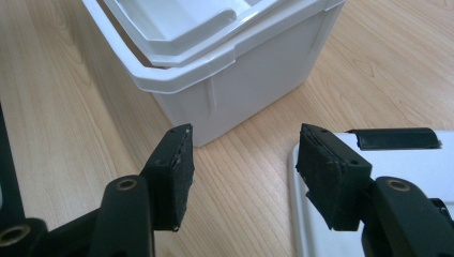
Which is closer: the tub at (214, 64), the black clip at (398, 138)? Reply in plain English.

The tub sits closer.

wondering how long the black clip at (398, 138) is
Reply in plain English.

Estimated 69 mm.

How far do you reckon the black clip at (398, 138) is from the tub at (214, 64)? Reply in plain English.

That's roughly 182 mm.

